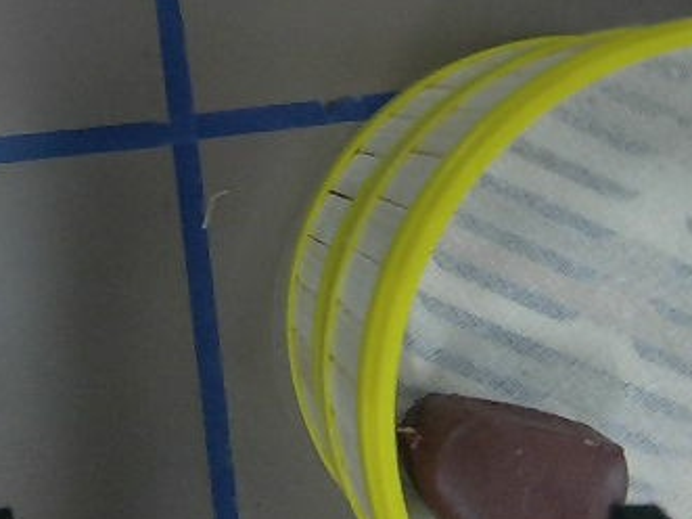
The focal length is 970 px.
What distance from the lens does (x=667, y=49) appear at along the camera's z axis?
27.3cm

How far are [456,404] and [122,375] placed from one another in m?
0.14

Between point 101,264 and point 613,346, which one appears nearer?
point 613,346

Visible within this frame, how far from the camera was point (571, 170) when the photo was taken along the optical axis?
12.26 inches

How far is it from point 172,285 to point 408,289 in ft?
0.46

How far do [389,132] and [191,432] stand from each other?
0.14 m

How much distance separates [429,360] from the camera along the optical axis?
0.31 meters

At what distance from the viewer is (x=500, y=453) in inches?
11.21

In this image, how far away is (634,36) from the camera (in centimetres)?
27.8

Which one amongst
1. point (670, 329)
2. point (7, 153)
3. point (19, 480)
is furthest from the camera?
point (19, 480)

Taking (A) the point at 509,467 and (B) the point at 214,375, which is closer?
(A) the point at 509,467

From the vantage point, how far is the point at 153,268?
0.37 meters

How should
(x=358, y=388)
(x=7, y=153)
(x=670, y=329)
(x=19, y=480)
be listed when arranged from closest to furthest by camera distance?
(x=358, y=388) → (x=670, y=329) → (x=7, y=153) → (x=19, y=480)

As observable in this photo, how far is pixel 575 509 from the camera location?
289 millimetres

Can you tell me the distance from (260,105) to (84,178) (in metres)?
0.07

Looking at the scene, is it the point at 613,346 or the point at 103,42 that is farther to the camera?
the point at 103,42

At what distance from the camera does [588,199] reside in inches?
12.38

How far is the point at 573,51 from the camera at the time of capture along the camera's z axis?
28.7cm

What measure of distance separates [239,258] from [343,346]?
3.70 inches

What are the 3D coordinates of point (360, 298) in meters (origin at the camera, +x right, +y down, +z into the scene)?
(0.004, 0.011, 0.290)

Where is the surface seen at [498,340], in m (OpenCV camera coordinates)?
(0.048, 0.025, 0.316)

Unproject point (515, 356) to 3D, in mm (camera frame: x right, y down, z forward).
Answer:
(53, 30, 319)
